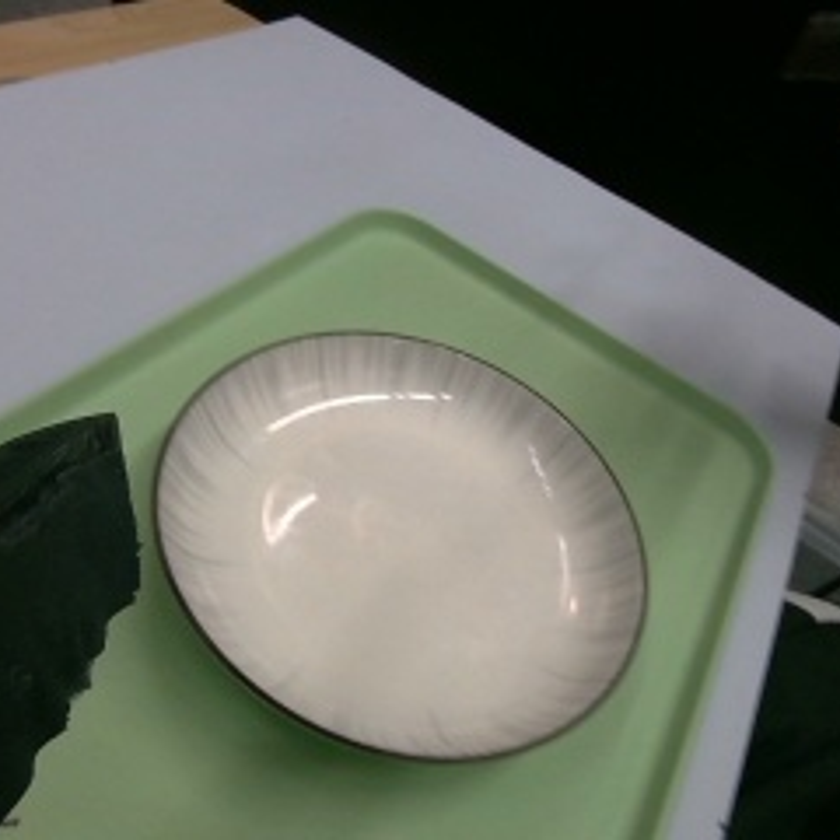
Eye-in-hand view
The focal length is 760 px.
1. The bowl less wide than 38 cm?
Yep.
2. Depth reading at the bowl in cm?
29.7
